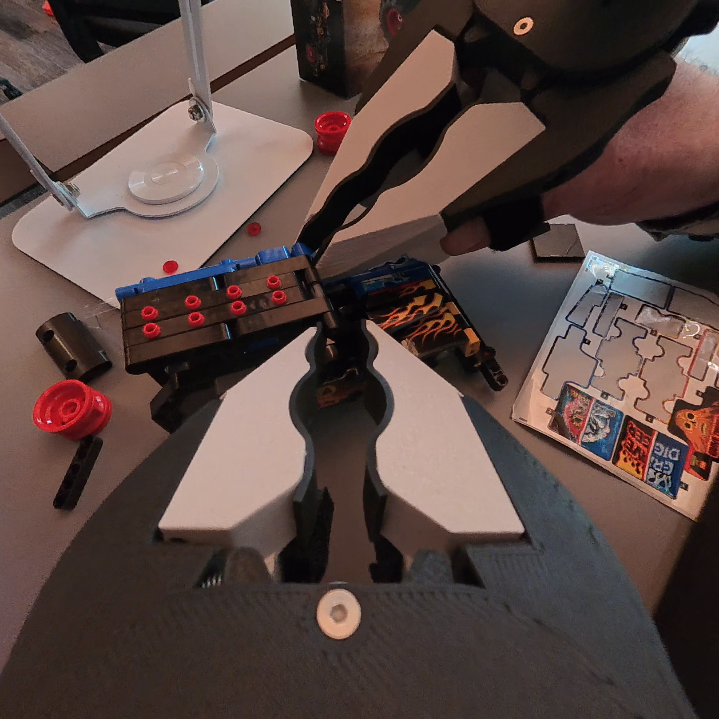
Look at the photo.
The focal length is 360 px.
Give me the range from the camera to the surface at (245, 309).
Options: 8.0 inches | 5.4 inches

5.4 inches

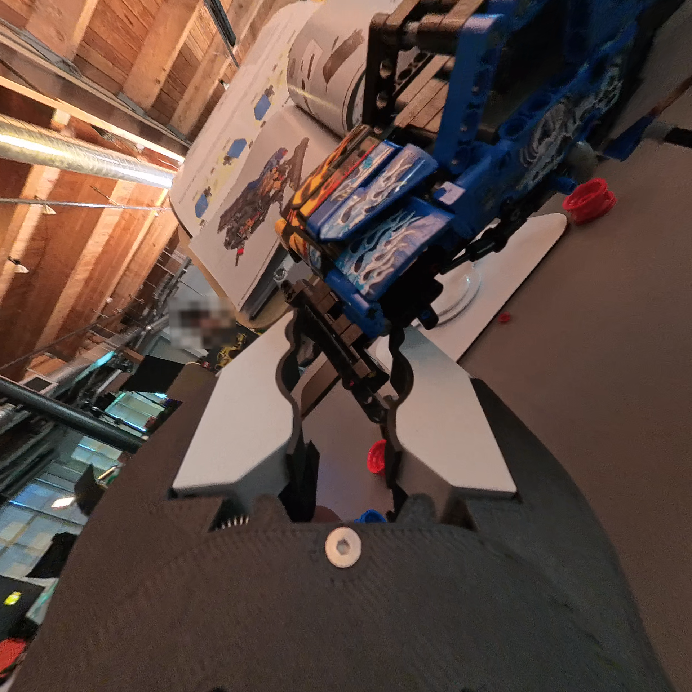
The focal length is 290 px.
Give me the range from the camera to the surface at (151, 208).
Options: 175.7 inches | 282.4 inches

175.7 inches

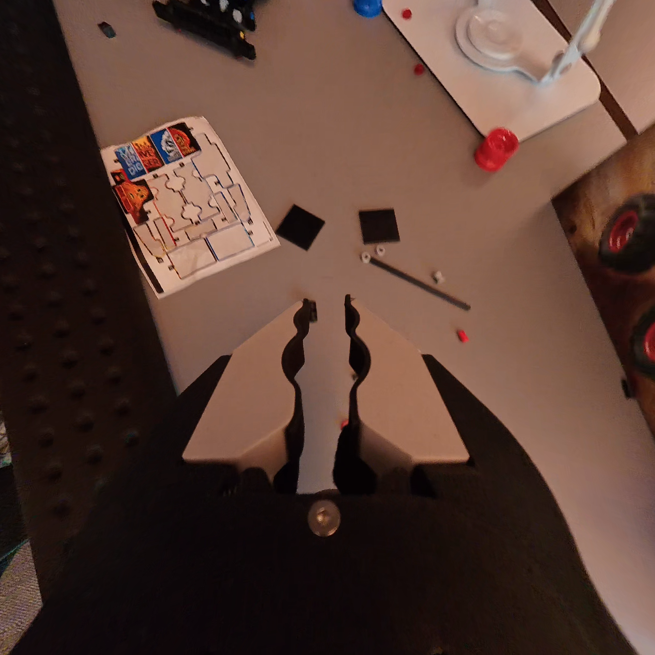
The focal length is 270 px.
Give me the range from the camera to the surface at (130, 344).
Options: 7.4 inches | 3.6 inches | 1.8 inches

7.4 inches

